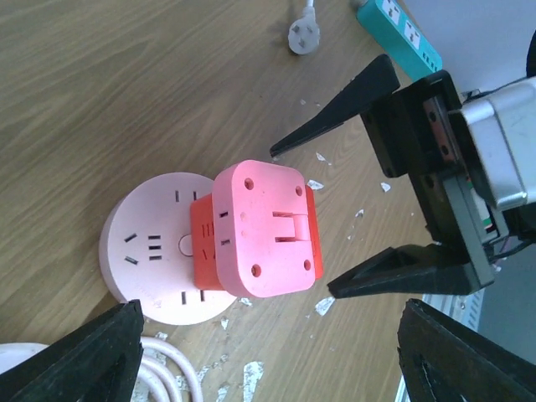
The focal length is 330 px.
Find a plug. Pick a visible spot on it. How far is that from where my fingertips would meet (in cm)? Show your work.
Where the fingertips would meet: pixel (269, 322), depth ≈ 9.5 cm
Plug: pixel (304, 33), depth ≈ 34.1 cm
Ahead = object depth - fingertip depth = 34.1 - 9.5 = 24.6 cm
Right of the fingertips ≈ 3.8 cm
Down from the fingertips ≈ -21.3 cm
Total distance = √(ahead² + right² + down²) = √(24.6² + 3.8² + (-21.3)²) = 32.8 cm
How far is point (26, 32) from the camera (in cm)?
21.2
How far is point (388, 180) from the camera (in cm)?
41.1
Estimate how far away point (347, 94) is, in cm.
17.7
